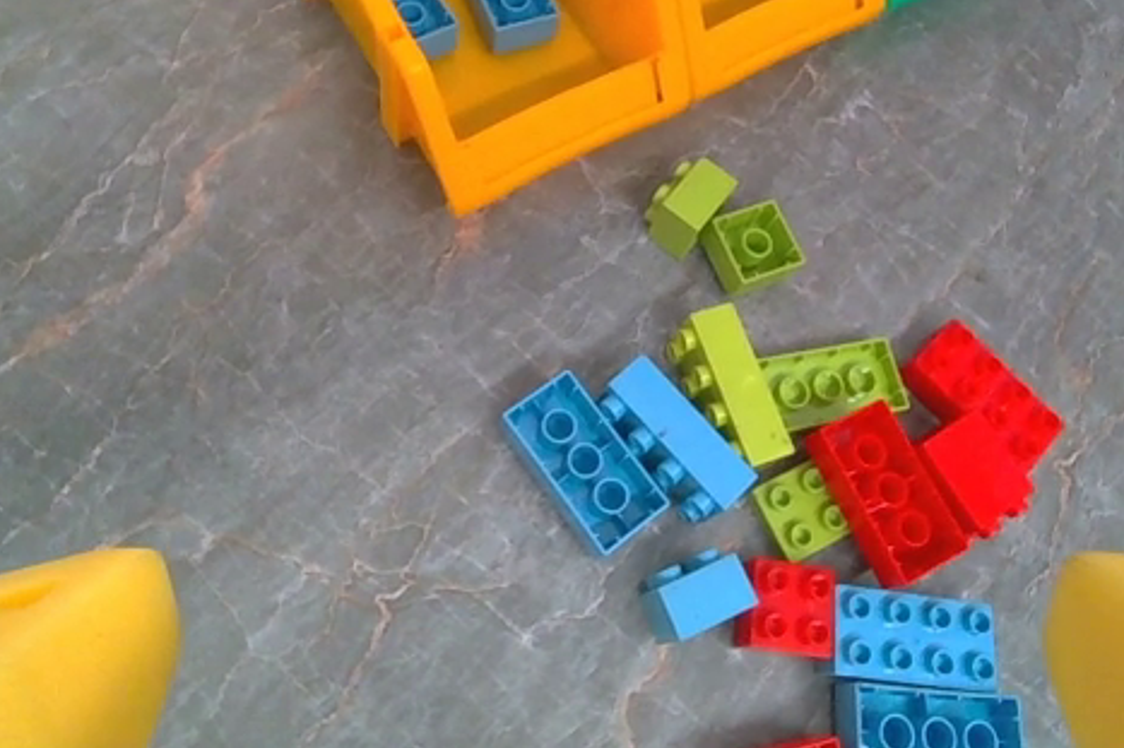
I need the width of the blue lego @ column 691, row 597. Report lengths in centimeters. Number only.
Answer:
2.5
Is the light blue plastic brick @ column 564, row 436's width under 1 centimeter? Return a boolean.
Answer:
False
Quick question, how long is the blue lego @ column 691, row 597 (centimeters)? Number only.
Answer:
3.8
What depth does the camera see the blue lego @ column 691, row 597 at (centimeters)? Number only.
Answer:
33.0
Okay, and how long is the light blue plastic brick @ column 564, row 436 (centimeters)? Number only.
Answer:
6.6
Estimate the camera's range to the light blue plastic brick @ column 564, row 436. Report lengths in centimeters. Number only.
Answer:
36.4
